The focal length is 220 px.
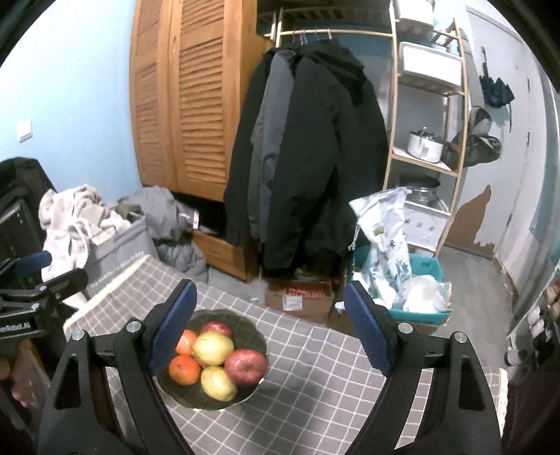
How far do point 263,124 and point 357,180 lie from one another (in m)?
0.326

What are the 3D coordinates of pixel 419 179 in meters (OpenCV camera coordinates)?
(0.644, -0.207, 0.762)

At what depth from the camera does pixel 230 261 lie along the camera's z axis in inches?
40.41

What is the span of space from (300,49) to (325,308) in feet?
3.047

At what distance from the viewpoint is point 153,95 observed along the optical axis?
2.563 feet

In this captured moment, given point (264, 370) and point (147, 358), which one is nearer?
point (147, 358)

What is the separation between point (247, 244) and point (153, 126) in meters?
0.749

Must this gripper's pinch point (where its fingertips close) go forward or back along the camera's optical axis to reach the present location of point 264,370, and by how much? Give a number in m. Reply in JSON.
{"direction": "forward", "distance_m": 0.183}

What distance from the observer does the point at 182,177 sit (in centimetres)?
93.4

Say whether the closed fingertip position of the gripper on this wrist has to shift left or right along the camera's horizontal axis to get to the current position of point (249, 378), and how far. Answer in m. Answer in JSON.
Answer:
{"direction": "left", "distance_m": 0.038}

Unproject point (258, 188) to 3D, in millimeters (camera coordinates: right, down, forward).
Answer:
(-40, -119, 660)

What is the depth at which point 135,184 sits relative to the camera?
3.658 ft

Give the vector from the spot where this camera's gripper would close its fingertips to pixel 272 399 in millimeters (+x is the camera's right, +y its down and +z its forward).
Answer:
(2, 278, 171)

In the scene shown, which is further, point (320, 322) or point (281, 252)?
point (320, 322)

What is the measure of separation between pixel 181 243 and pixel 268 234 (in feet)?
1.828

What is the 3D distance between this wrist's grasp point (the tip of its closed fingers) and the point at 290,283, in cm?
82.9

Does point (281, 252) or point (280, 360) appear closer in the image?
point (280, 360)

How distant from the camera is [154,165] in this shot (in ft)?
3.261

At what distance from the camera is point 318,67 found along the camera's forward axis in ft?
1.613

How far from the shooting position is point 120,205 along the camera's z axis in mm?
736

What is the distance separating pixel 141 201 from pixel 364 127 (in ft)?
3.133

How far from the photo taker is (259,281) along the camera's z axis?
1.075 m

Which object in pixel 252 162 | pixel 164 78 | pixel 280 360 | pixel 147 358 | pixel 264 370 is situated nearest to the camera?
pixel 147 358

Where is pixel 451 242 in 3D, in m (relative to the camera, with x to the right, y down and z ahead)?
(1.460, 0.130, 1.293)

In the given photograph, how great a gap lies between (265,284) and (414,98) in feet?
3.857

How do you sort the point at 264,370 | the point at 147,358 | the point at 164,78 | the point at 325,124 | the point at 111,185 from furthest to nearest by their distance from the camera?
the point at 111,185 → the point at 164,78 → the point at 325,124 → the point at 264,370 → the point at 147,358

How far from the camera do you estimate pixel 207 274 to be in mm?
1090
